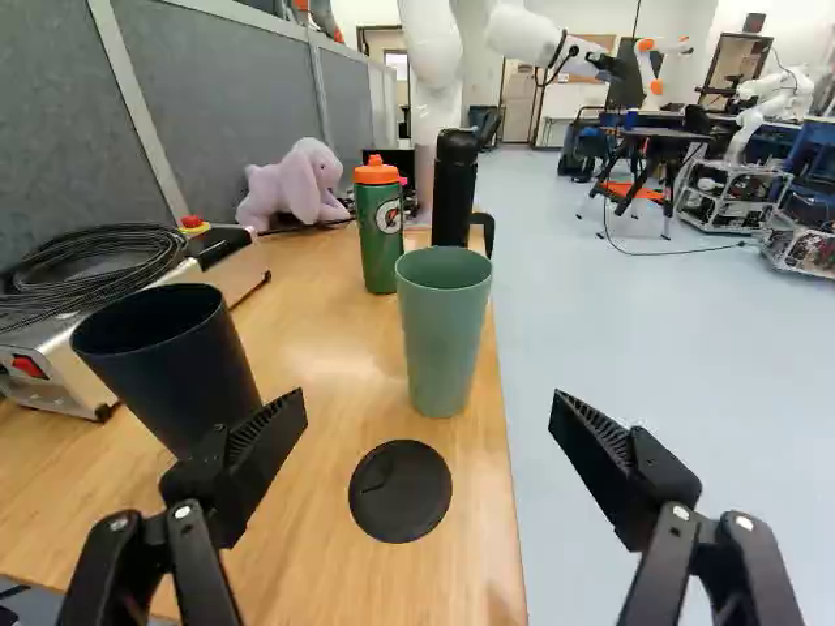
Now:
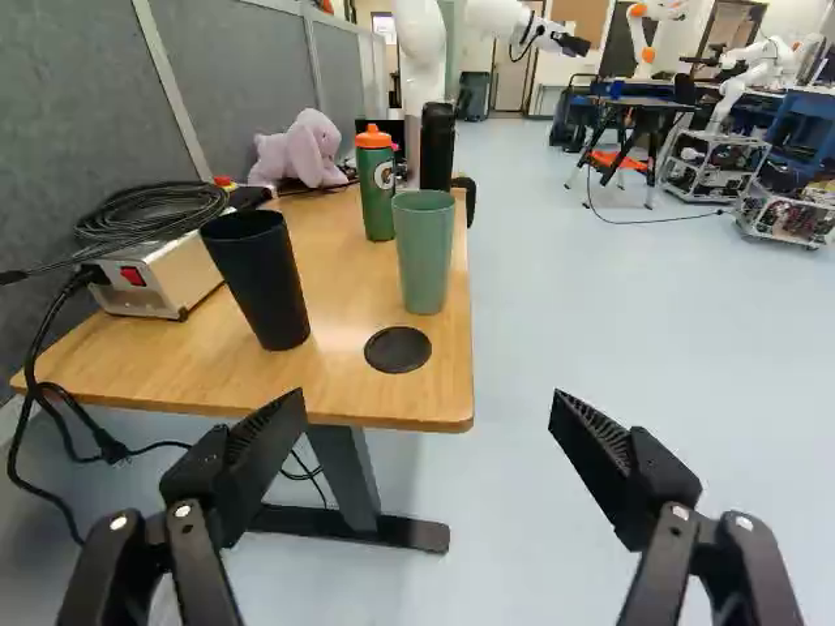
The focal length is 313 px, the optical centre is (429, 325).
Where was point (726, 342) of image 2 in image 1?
[771, 393]
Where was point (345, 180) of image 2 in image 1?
[346, 215]
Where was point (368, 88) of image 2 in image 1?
[377, 117]
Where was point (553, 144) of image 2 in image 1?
[562, 174]
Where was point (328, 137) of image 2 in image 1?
[327, 169]
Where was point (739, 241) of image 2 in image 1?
[765, 275]
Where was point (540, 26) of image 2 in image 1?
[574, 47]
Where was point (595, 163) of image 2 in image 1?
[610, 193]
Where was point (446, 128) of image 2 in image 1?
[465, 161]
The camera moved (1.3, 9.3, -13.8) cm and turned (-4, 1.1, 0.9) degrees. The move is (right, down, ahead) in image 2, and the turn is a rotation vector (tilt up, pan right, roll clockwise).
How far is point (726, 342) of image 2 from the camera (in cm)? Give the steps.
Same point in image 1: (771, 393)
Lens distortion: too large to triangulate
Estimated depth ≈ 146.5 cm
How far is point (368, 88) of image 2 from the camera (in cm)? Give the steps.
Same point in image 1: (377, 117)
Lens distortion: small
Without the rotation = (377, 117) rotated by (4, -1.1, -0.9) degrees = (364, 84)
Parallax in x = 364 - 368 = -4 px, too small to triangulate
Estimated depth ≈ 203.3 cm
